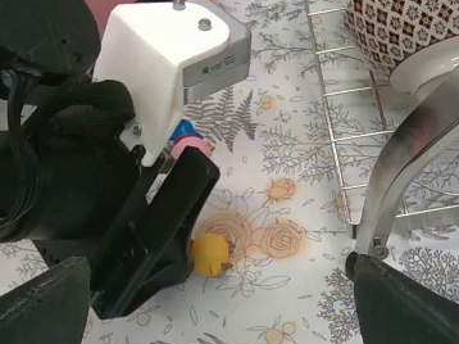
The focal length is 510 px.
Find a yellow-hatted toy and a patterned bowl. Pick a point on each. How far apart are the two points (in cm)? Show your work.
Yellow-hatted toy: at (209, 248), depth: about 32.9 cm
Patterned bowl: at (426, 10), depth: about 27.5 cm
Difference in the image plane: about 18.1 cm
Depth difference = 32.9 - 27.5 = 5.4 cm
Straight-line distance = sqrt(difference in the image plane^2 + depth difference^2) = sqrt(18.1^2 + 5.4^2) = 18.9 cm
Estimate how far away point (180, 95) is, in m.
0.215
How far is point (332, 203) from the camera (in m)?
0.356
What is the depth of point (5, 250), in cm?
38.4
